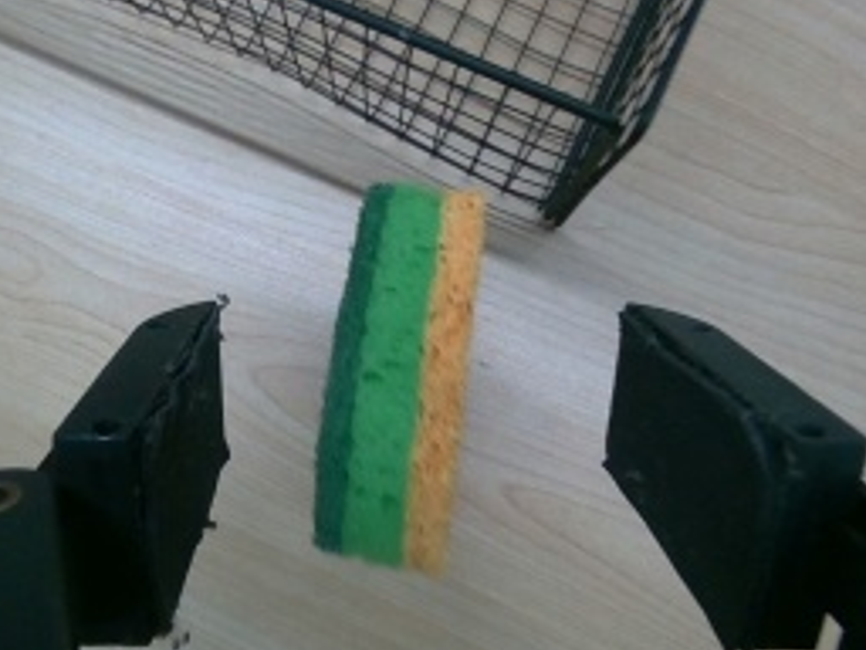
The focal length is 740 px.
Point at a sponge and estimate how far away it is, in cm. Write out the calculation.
Pixel: (397, 374)
Endpoints: (374, 559), (421, 187)
Apparent span = sqrt((421 - 374)^2 + (559 - 187)^2) = 375 px
Physical span ≈ 7.7 cm
Depth = focal length * physical span / apparent span = 740 * 7.7 / 375 = 15.2 cm
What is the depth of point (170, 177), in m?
0.257
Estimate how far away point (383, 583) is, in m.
0.230
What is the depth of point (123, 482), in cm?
6.9
